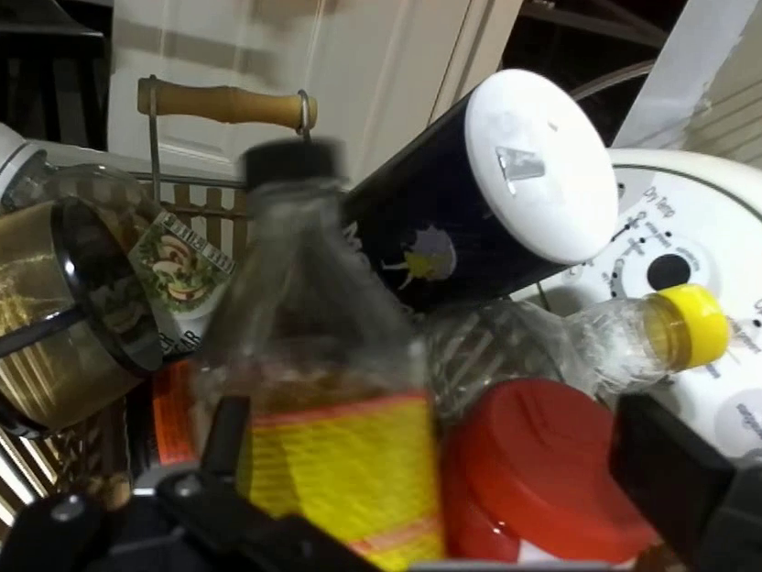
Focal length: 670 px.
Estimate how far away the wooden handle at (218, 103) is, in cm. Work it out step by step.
Physical span ~ 9.7 cm
Edge pixels: (137, 95), (301, 112)
Apparent span = sqrt((301 - 137)**2 + (112 - 95)**2) = 165 px
Distance = focal length * physical span / apparent span = 670 * 9.7 / 165 = 39.4 cm
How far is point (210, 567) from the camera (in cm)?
10.6
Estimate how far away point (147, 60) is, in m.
1.645
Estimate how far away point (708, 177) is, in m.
0.427
